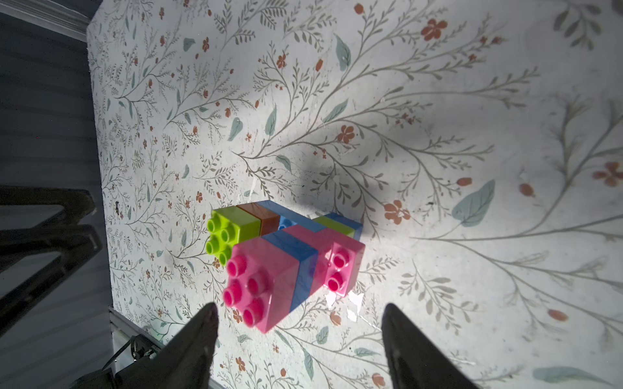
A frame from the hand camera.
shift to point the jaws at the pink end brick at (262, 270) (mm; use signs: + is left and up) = [20, 7]
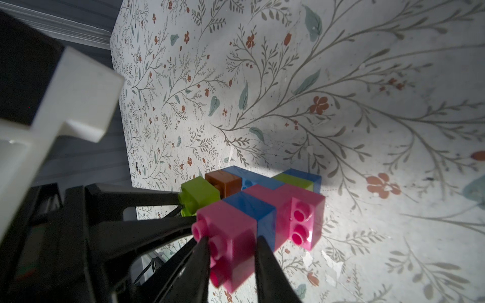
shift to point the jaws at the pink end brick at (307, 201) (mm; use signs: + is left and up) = [-47, 7]
